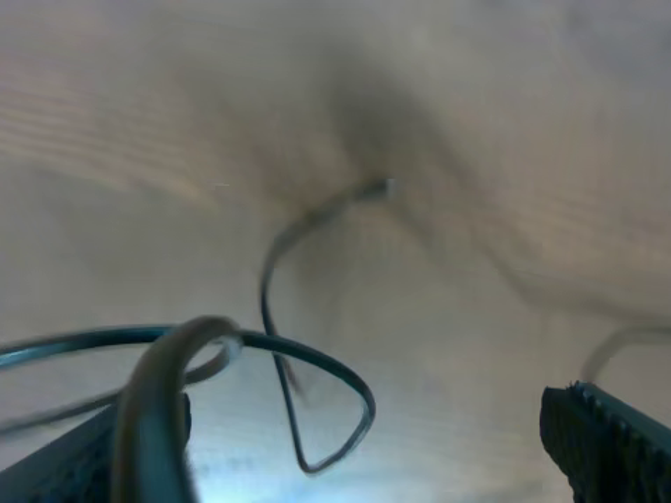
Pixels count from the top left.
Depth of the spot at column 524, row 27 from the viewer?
Roughly 41.7 cm from the viewpoint.

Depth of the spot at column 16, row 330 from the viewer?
Roughly 32.3 cm from the viewpoint.

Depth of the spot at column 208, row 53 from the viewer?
Roughly 37.8 cm from the viewpoint.

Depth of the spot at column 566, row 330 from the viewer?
Roughly 35.9 cm from the viewpoint.

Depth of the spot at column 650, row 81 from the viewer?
Roughly 41.9 cm from the viewpoint.

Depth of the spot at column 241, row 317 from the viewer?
Roughly 33.8 cm from the viewpoint.

